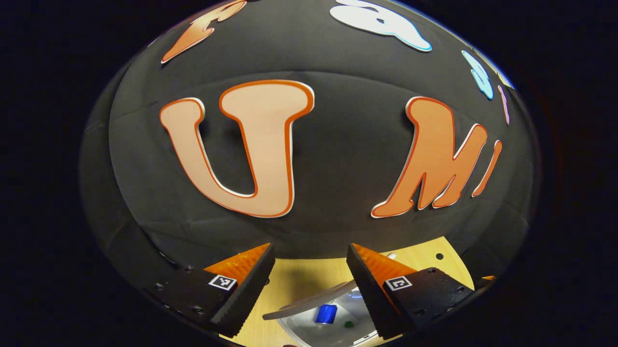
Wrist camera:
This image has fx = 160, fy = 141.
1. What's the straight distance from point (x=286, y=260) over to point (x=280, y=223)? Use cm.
Measured point to point, point (x=286, y=260) and point (x=280, y=223) are 39 cm apart.
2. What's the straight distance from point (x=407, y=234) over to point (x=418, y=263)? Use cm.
Measured point to point, point (x=407, y=234) and point (x=418, y=263) are 31 cm apart.
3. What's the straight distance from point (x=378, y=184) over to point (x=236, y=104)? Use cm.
Measured point to point, point (x=378, y=184) and point (x=236, y=104) are 31 cm apart.
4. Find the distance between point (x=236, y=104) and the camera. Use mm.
In this image, the depth of point (x=236, y=104) is roughly 191 mm.
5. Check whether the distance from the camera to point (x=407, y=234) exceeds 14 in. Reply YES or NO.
YES
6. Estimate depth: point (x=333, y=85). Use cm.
In camera coordinates, point (x=333, y=85) has a depth of 19 cm.
